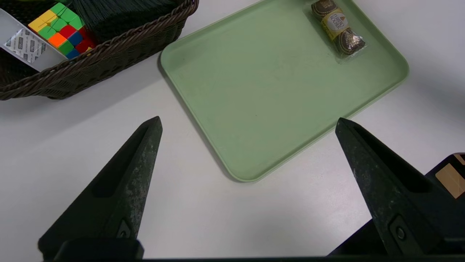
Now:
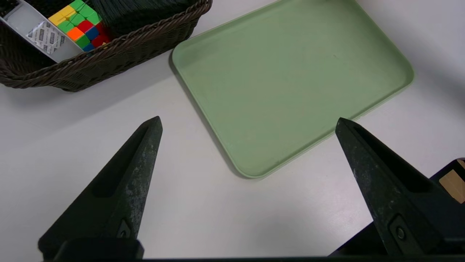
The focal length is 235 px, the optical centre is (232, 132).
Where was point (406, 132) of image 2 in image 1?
[401, 128]
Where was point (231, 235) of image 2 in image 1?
[227, 240]
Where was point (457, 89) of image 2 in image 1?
[451, 82]
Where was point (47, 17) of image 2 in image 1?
[26, 23]
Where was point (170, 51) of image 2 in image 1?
[159, 53]
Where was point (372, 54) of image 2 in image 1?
[365, 49]
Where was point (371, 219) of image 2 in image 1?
[368, 219]
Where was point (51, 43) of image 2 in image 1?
[31, 52]
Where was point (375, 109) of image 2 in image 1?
[369, 106]
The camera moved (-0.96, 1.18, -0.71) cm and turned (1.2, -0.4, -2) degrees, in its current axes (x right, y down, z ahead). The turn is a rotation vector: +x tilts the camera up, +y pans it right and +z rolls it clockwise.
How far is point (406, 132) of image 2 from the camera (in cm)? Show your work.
Same point in image 1: (401, 128)
Lens distortion: small
With the camera's turn undone = (401, 128) rotated by (-1.2, 0.4, 2) degrees = (403, 139)
Parallax in y = 139 - 132 = 7 px, too small to triangulate
Depth by eye ≈ 39.8 cm
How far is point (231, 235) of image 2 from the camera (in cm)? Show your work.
Same point in image 1: (227, 240)
Lens distortion: small
With the camera's turn undone = (227, 240) rotated by (-1.2, 0.4, 2) degrees = (225, 246)
Parallax in y = 246 - 235 = 11 px
Pixels from centre = 246 - 132 = 114 px
Depth = (focal length · move down - pixels from centre · move ahead) / parallax = (235 · 1.18 - 114 · (-0.71)) / 11 = (277.3 - (-80.94)) / 11 = 358.24 / 11 = 32.6 cm
